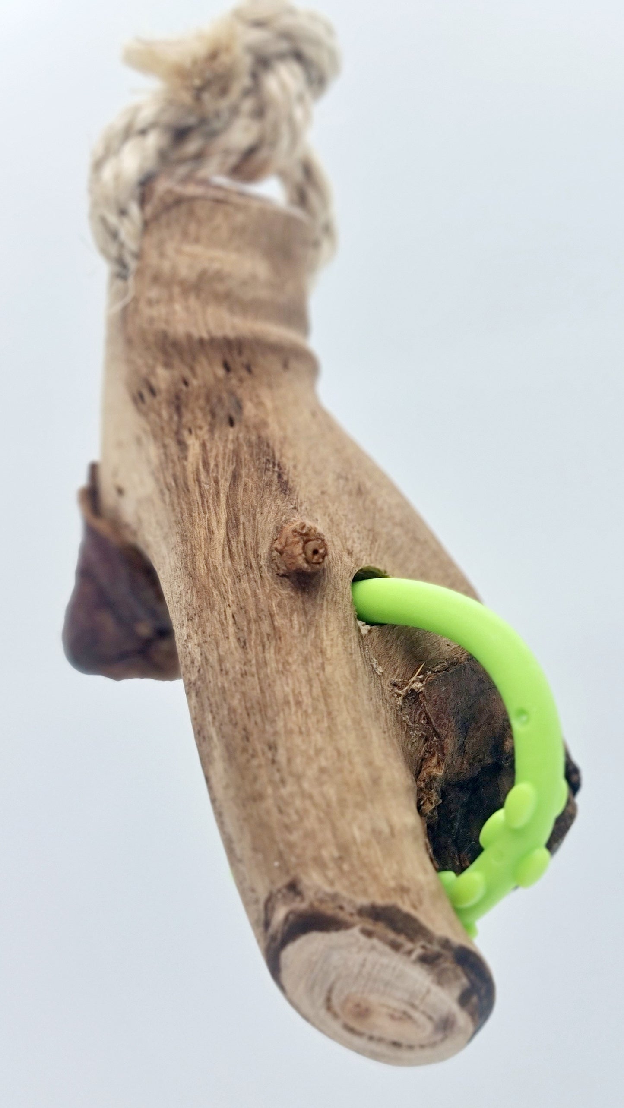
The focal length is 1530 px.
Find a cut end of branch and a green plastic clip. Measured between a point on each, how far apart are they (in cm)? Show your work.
Cut end of branch: pixel (377, 977), depth ≈ 22.0 cm
Green plastic clip: pixel (529, 730), depth ≈ 23.3 cm
Gap across the image ≈ 4.1 cm
Depth gap = 23.3 - 22.0 = 1.3 cm
Straight-line distance = √(gap across the image² + depth gap²) = √(4.1² + 1.3²) = 4.3 cm
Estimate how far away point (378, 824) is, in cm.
23.0
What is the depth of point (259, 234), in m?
0.32
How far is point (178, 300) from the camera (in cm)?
30.7
